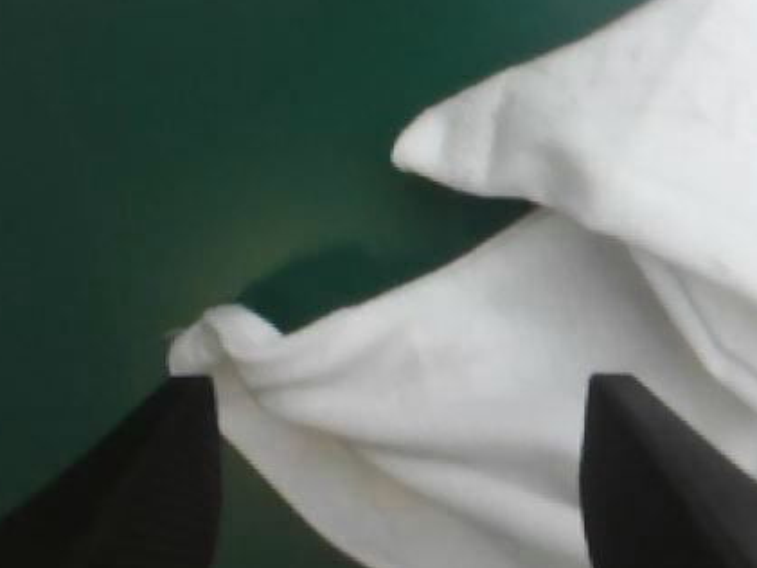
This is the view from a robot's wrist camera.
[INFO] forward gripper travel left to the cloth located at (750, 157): 0.043 meters
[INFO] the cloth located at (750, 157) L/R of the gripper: Right
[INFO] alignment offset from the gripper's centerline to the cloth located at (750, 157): Right 0.059 meters, up 0.026 meters
